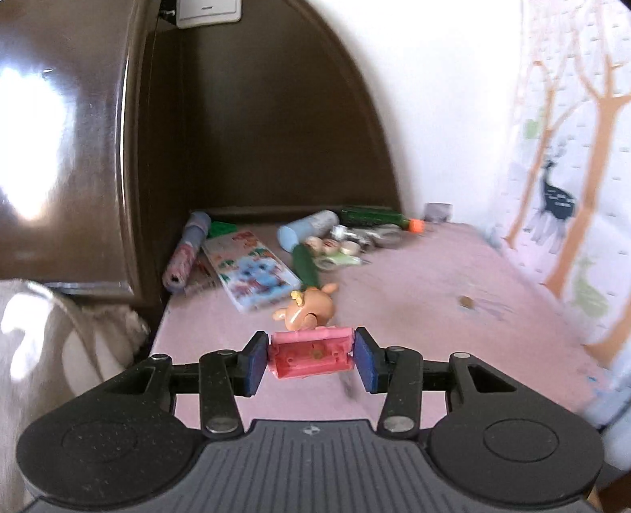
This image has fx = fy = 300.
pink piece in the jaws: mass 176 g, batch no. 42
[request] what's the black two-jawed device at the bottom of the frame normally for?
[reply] gripping and picking up objects
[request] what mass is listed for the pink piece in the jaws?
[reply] 176 g
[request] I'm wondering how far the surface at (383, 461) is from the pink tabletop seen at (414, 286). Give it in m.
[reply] 0.310
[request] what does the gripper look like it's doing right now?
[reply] holding a small pink object
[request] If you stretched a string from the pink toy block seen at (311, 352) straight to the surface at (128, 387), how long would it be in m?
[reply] 0.081
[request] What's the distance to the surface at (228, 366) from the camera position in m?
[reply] 0.095
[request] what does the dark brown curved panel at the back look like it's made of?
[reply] It looks like glossy, dark-finished wood or a wood-like panel.
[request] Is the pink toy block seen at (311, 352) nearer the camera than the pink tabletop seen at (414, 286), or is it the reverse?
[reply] pink toy block
